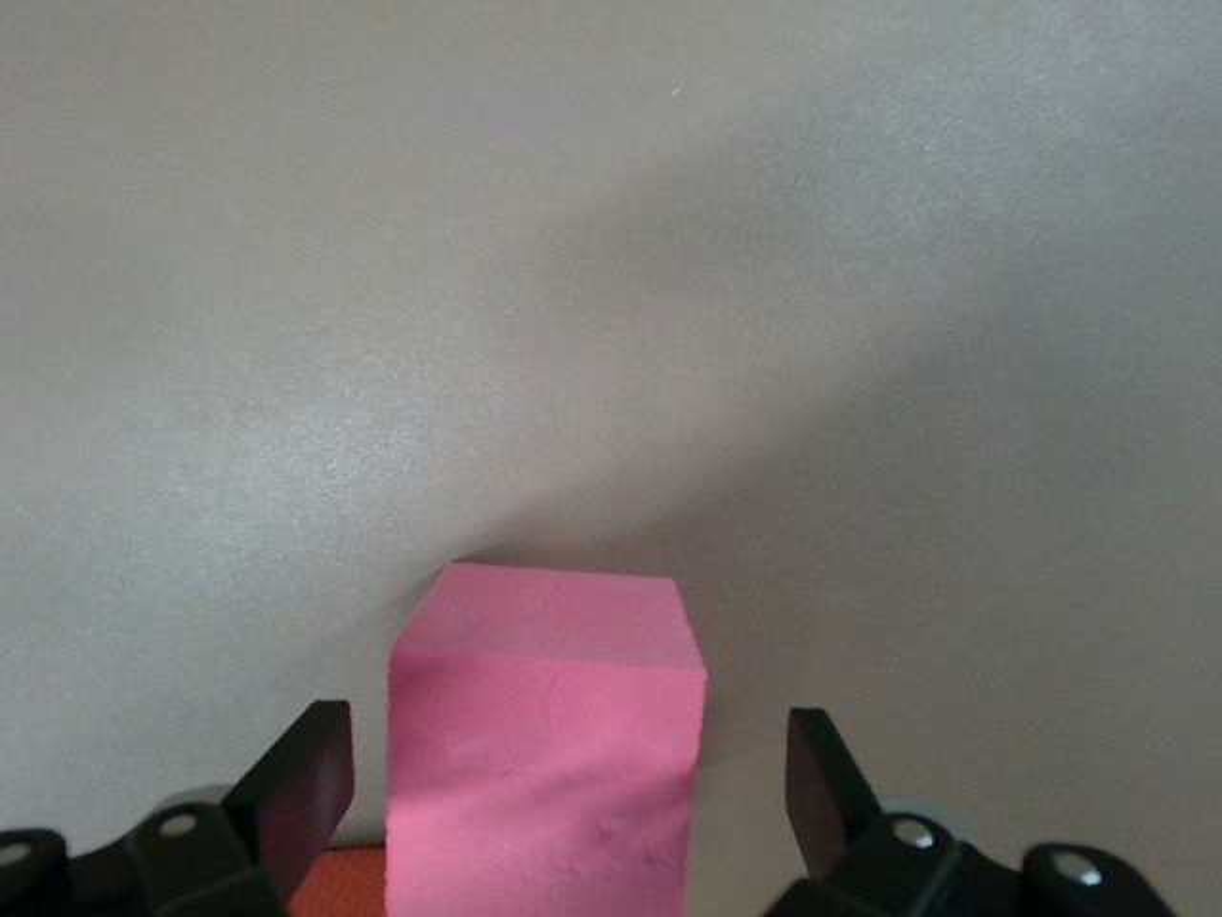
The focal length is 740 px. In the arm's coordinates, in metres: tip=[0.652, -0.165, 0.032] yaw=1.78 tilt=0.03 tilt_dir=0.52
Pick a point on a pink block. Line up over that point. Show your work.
Pink block: pixel (548, 688)
Going straight down, the gripper lands at: (570, 746)
Offset right in the picture ≈ -0.002 m
Offset up in the picture ≈ 0.024 m
Picture right, in the arm's axes = (cos(yaw), sin(yaw)) = (cos(1.78), sin(1.78)) = (-0.208, 0.978)
Picture up, in the arm's axes = (-sin(yaw), cos(yaw)) = (-0.978, -0.208)
Move = offset right × picture right + offset up × picture up = -0.002 × (-0.208, 0.978) + 0.024 × (-0.978, -0.208) = (-0.023, -0.007) m
Goal = tip + move = (0.652, -0.165) + (-0.023, -0.007) = (0.629, -0.172) m
Distance to move = √((-0.023)² + (-0.007)²) = 0.024 m
Lined up to begin with (within 0.02 m)? 0.024 ≥ 0.02, so no
